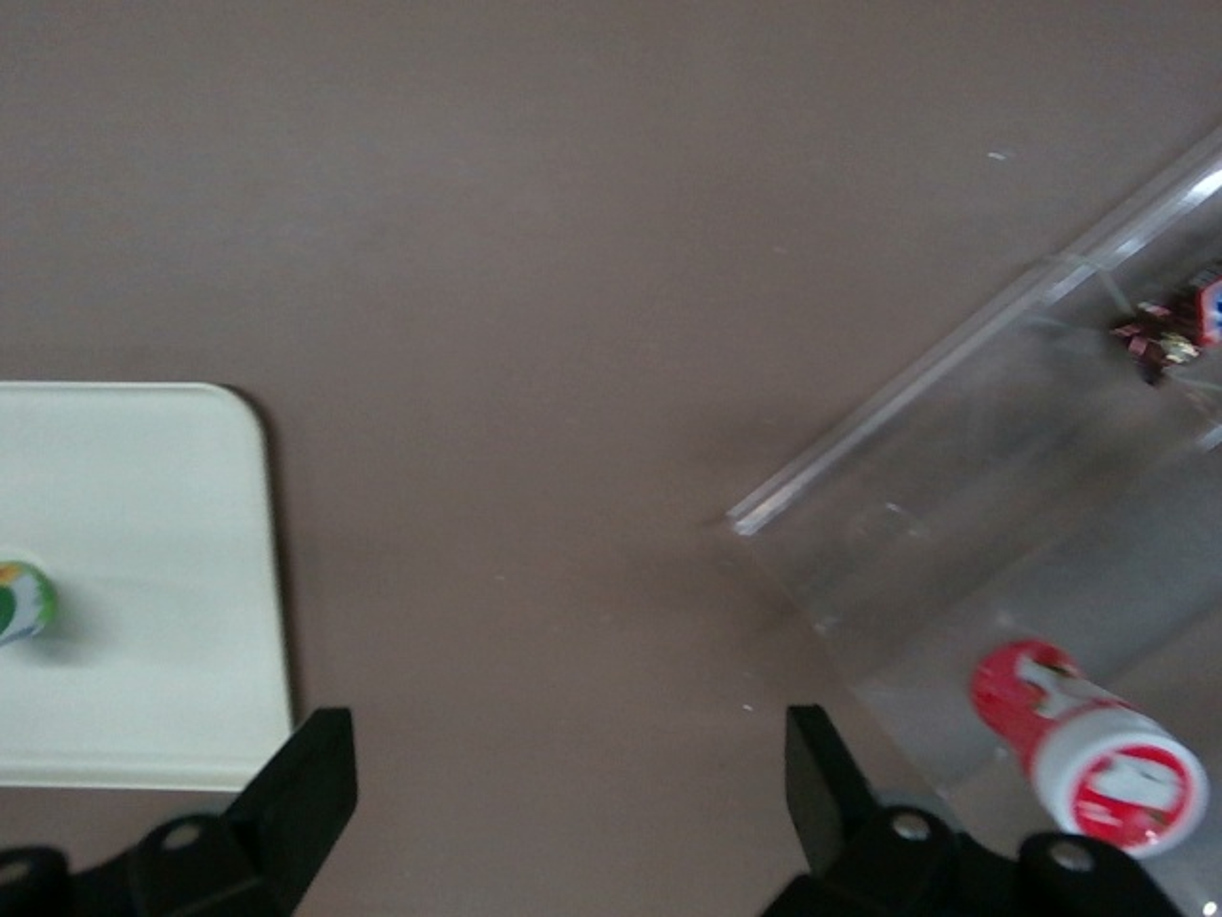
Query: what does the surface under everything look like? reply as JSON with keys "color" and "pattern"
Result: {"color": "grayish brown", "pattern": "plain"}
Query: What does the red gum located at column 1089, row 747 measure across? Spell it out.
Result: five centimetres
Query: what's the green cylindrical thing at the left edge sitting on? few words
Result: on the pale tray
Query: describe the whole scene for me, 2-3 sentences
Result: A pale tray on the left holds a green and white cylindrical item that's cut off by the frame. On the right, a clear plastic bin holds a red container with a white lid and a dark shiny wrapper. Both sit on a plain brownish surface, with two black gripper fingers at the bottom of the view.
